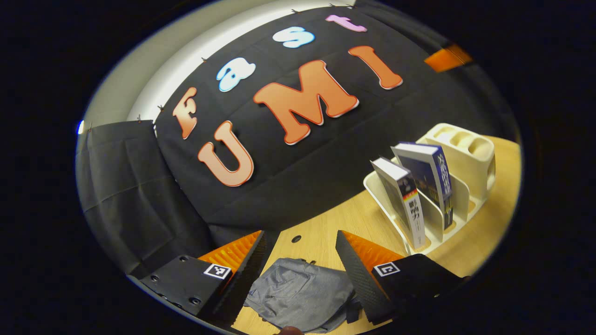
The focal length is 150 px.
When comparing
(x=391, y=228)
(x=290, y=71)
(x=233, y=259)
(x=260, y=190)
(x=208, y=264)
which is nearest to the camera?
(x=208, y=264)

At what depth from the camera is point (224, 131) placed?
2.143ft

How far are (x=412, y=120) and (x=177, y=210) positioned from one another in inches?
56.31

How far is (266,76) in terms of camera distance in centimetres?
54.9

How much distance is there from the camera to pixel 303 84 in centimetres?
54.6

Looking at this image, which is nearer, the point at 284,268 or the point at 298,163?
the point at 284,268

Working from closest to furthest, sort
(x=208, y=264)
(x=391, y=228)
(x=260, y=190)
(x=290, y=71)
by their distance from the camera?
(x=208, y=264), (x=391, y=228), (x=290, y=71), (x=260, y=190)

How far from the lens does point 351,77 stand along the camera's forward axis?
0.500 meters

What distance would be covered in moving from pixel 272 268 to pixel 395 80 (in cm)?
101.3

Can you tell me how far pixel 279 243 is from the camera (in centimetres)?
70.1

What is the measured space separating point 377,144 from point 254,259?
0.678 meters

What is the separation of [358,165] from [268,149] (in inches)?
16.51

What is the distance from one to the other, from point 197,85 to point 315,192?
3.145 ft

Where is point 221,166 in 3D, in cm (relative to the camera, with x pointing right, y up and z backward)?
(-40.3, 2.1, -72.7)

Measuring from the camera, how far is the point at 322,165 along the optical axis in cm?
66.1

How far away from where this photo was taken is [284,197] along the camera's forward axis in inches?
29.01

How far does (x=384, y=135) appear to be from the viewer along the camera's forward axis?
0.578 metres

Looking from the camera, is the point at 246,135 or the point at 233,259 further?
the point at 246,135

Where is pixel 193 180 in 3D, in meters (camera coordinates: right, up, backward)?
(-0.650, -0.075, -0.780)

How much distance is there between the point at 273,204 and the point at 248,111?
54.5cm

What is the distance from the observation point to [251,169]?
705mm

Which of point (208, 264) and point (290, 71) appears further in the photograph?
point (290, 71)

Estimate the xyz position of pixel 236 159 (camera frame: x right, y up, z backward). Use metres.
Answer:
(-0.306, 0.063, -0.709)
